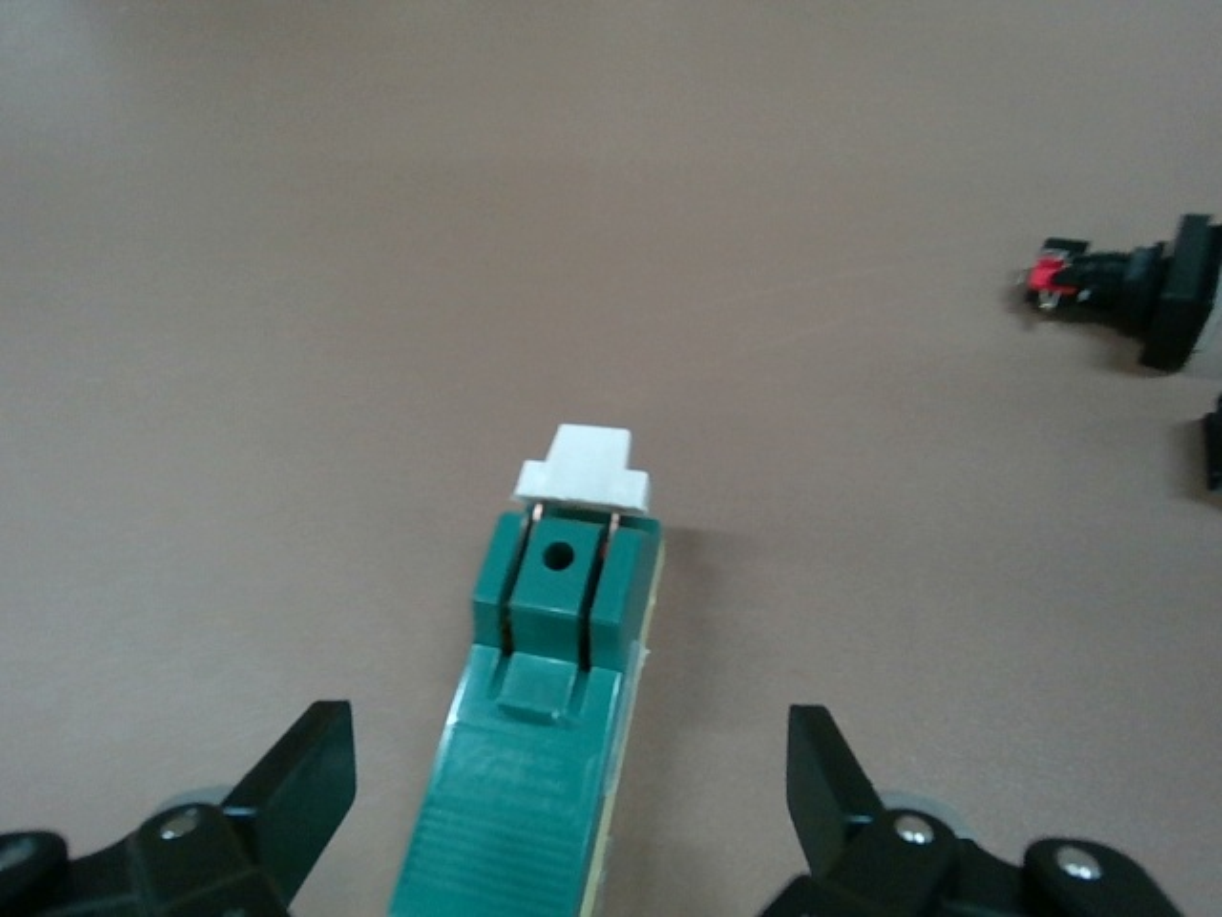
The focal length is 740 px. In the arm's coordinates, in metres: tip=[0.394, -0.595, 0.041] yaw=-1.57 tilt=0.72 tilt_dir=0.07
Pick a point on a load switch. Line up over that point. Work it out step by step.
Load switch: at (547, 765)
Where the gripper would land: (581, 771)
Offset right in the image ~ -0.008 m
Offset up in the image ~ 0.001 m
Image right, in the arm's axes = (cos(yaw), sin(yaw)) = (cos(-1.57), sin(-1.57)) = (0.001, -1.000)
Image up, in the arm's axes = (-sin(yaw), cos(yaw)) = (1.000, 0.001)
Move = offset right * image right + offset up * image up = -0.008 * (0.001, -1.000) + 0.001 * (1.000, 0.001) = (0.001, 0.008) m
Goal = tip + move = (0.394, -0.595) + (0.001, 0.008) = (0.395, -0.587) m
Length of the move = sqrt(0.001**2 + 0.008**2) = 0.008 m
Lined up already (within 0.02 m)? 0.008 < 0.02, so yes
